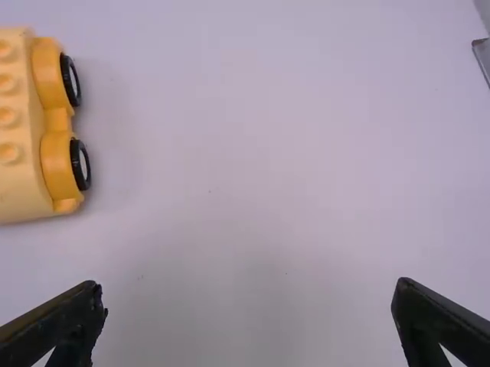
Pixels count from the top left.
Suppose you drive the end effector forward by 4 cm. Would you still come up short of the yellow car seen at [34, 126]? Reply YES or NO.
YES.

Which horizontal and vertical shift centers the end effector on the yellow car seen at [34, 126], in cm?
9.4 cm to the left, 3.9 cm up.

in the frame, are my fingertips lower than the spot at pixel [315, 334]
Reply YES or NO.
NO.

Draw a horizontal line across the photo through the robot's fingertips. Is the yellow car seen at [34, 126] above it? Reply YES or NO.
YES.

